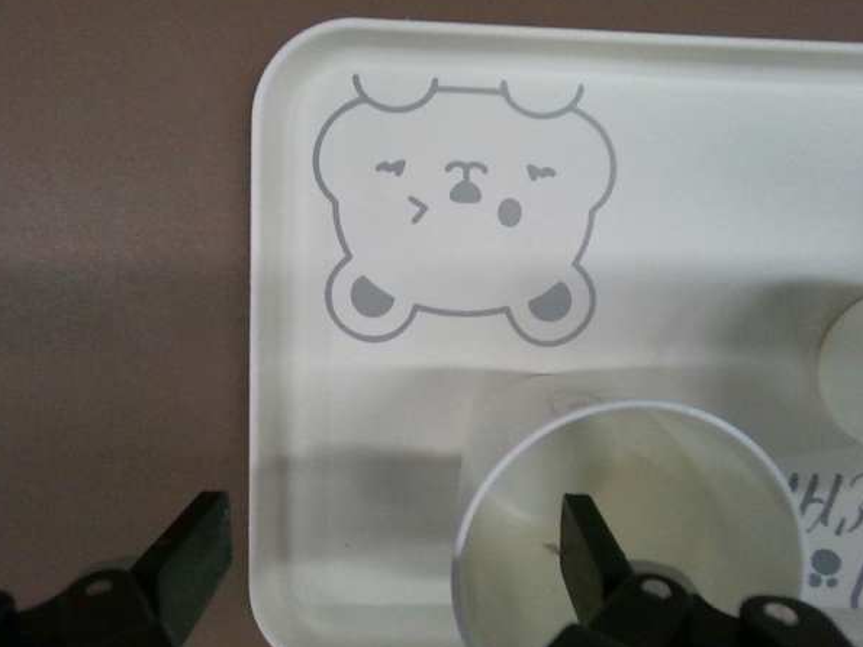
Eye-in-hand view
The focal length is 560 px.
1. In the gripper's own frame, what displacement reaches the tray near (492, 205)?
3.1 centimeters to the right / 9.6 centimeters up / 3.8 centimeters forward
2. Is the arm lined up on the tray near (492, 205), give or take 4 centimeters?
no
